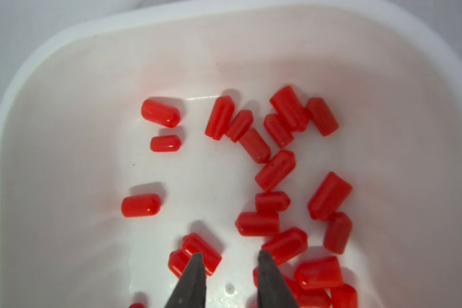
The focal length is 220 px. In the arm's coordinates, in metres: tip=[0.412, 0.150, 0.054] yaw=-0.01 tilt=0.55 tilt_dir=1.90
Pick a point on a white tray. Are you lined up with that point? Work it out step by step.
White tray: at (224, 4)
Going straight down, the gripper lands at: (241, 235)
Gap right in the image ≈ 0.003 m
Gap up in the image ≈ 0.088 m
Image right, in the arm's axes = (cos(yaw), sin(yaw)) = (cos(-0.01), sin(-0.01)) = (1.000, -0.010)
Image up, in the arm's axes = (-sin(yaw), cos(yaw)) = (0.010, 1.000)
Move = gap right × image right + gap up × image up = 0.003 × (1.000, -0.010) + 0.088 × (0.010, 1.000) = (0.004, 0.088) m
Goal = tip + move = (0.412, 0.150) + (0.004, 0.088) = (0.416, 0.238) m
Length of the move = √(0.004² + 0.088²) = 0.088 m
Lined up (within 0.02 m)? 0.088 ≥ 0.02, so no
